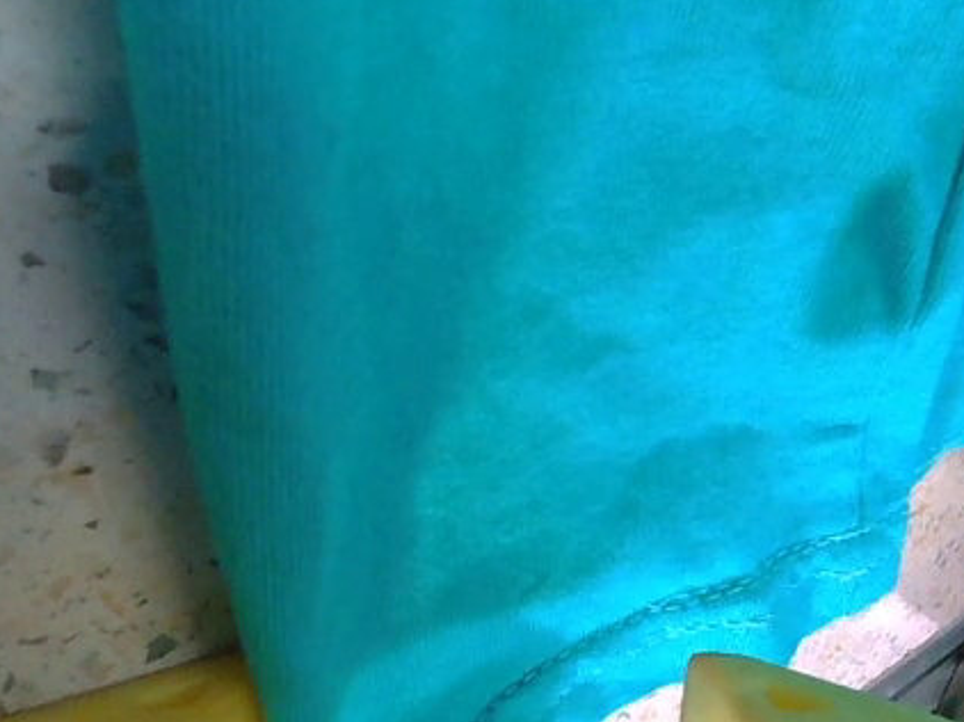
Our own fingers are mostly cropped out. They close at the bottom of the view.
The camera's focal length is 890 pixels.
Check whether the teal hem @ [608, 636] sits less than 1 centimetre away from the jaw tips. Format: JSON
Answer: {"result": false}
